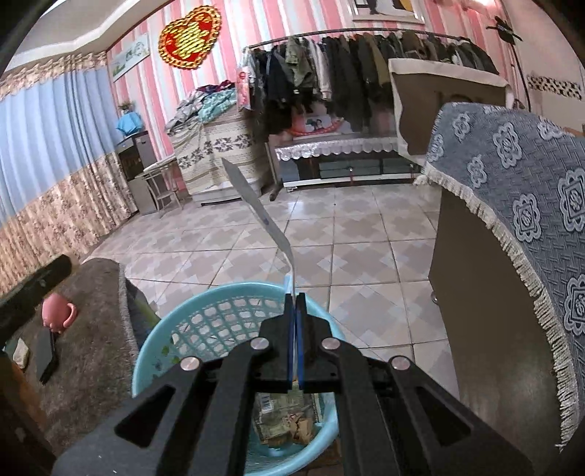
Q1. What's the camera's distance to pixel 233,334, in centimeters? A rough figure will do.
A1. 33 centimeters

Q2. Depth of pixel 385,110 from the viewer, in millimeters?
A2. 1655 millimeters

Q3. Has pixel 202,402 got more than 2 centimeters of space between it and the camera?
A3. yes

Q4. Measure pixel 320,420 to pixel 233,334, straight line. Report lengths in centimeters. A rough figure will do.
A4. 22 centimeters

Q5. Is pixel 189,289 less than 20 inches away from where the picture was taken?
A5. no

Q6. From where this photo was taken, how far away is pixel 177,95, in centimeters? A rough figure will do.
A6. 188 centimeters

